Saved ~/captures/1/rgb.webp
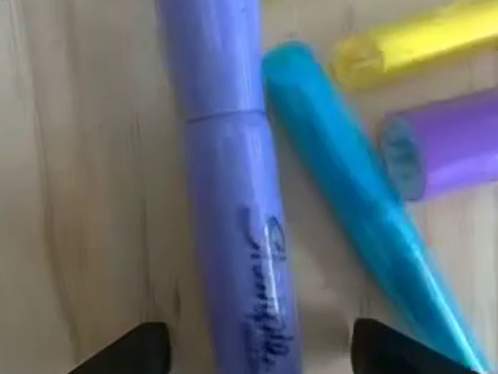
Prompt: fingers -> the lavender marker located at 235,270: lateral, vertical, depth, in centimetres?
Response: left: 0.7, up: 2.3, back: 1.5

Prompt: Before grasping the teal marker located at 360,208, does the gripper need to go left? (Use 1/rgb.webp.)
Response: No.

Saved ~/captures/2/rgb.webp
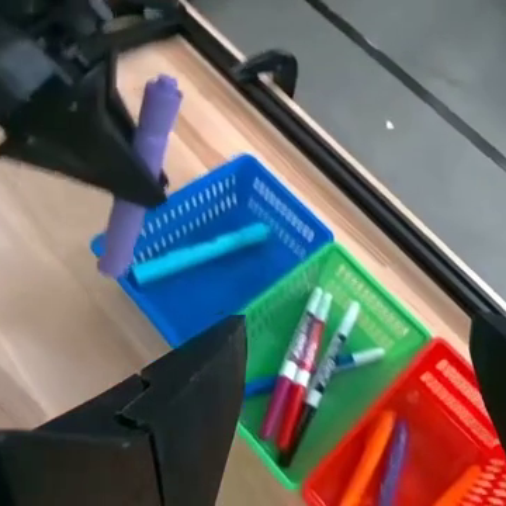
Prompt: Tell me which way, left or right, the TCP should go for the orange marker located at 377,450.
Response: right

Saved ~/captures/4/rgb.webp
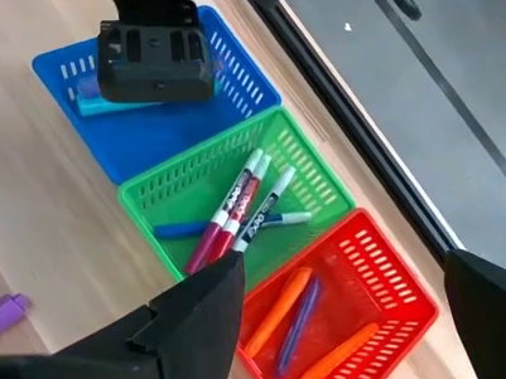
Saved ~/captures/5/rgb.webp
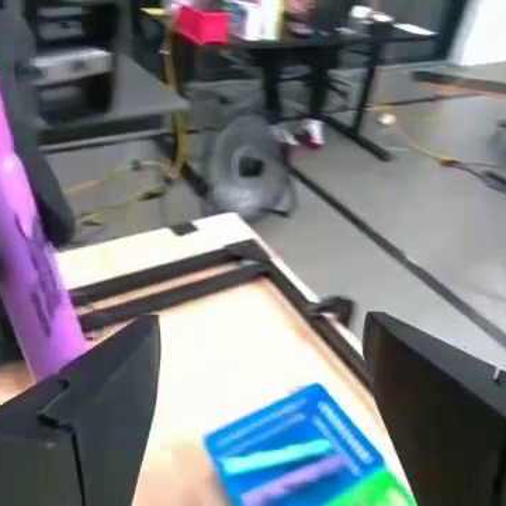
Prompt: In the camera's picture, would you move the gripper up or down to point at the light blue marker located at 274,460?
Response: down

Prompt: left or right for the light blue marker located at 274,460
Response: right

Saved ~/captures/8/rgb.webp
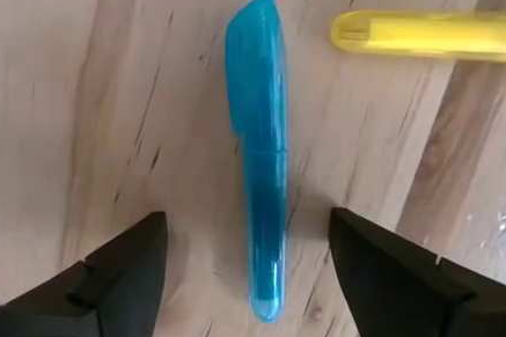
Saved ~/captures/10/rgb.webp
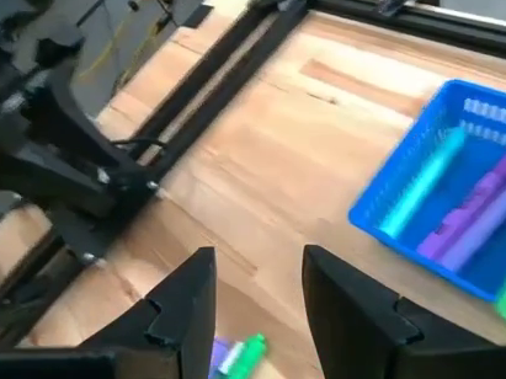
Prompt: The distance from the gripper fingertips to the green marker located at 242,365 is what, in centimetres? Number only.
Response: 26.1

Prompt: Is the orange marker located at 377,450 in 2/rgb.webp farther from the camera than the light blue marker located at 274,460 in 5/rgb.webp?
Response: No.

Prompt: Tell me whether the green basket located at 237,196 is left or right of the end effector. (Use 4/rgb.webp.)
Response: left

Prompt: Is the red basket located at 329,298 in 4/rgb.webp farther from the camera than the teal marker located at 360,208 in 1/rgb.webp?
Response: Yes.

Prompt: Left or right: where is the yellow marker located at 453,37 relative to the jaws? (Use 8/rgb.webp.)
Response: right

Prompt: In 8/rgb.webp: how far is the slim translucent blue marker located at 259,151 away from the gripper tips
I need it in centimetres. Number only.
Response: 2.8

